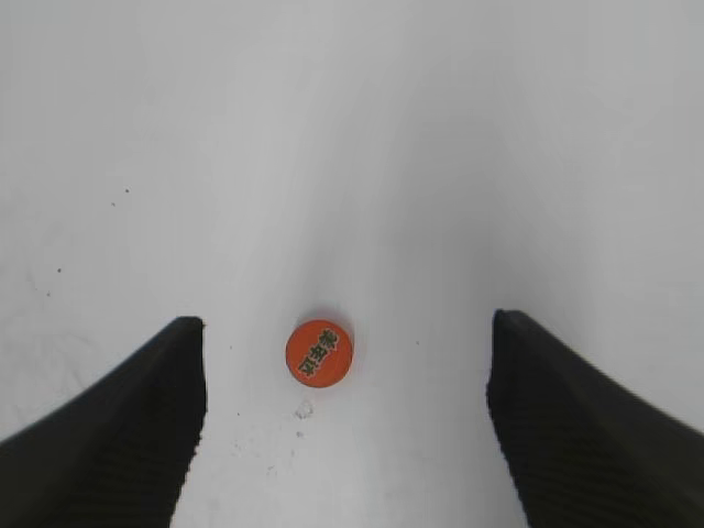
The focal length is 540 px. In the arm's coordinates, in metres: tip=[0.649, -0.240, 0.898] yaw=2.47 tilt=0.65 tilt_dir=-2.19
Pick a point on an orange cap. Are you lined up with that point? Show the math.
Orange cap: pixel (319, 349)
Going straight down, the gripper lands at: (355, 360)
Offset right in the image ≈ -0.015 m
Offset up in the image ≈ 0.005 m
Image right, in the arm's axes = (cos(yaw), sin(yaw)) = (cos(2.47), sin(2.47)) = (-0.783, 0.622)
Image up, in the arm's axes = (-sin(yaw), cos(yaw)) = (-0.622, -0.783)
Move = offset right × image right + offset up × image up = -0.015 × (-0.783, 0.622) + 0.005 × (-0.622, -0.783) = (0.009, -0.013) m
Goal = tip + move = (0.649, -0.240) + (0.009, -0.013) = (0.658, -0.253) m
Distance to move = √(0.009² + (-0.013)²) = 0.016 m
Lined up (within 0.02 m)? 0.016 < 0.02, so yes
